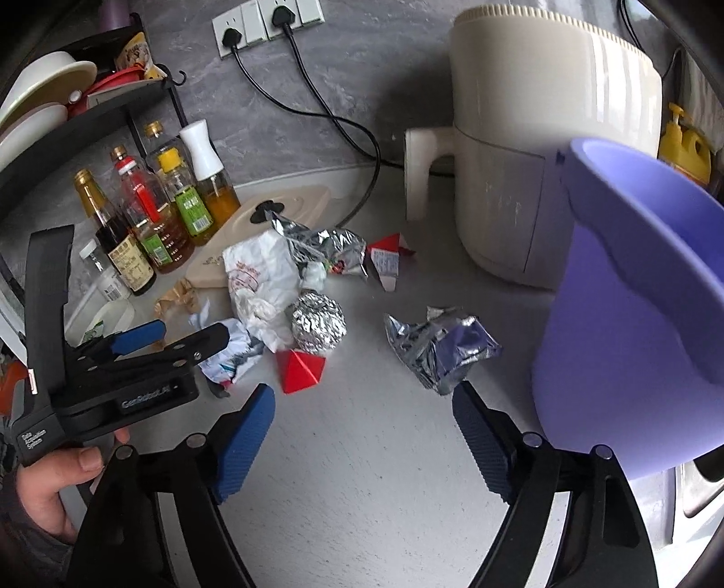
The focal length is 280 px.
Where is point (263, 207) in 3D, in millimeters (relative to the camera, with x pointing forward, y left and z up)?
(376, 146, 152)

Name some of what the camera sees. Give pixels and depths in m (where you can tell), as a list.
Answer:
- red pyramid carton (301, 371): 0.203 m
- purple bin (634, 317)
- silver wrapper (439, 348): 0.172 m

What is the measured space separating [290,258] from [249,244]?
2.02 inches

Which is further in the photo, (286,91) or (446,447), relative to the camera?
(286,91)

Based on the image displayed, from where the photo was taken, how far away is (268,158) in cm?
41.2

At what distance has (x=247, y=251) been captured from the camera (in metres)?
0.28

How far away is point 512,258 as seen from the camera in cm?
22.1

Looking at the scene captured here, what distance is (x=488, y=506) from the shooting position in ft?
0.43

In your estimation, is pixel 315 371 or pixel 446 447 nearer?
pixel 446 447

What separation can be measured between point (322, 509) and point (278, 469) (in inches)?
1.76

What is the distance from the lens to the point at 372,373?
0.705ft

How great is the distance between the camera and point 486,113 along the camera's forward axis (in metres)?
0.15

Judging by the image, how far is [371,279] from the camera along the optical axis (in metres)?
0.29

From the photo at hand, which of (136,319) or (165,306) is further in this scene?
(136,319)

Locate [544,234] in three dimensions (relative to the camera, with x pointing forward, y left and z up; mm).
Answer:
(187, -150, 62)

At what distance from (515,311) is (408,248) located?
5.13 inches

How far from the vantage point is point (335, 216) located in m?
0.39

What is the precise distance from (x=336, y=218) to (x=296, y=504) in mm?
356
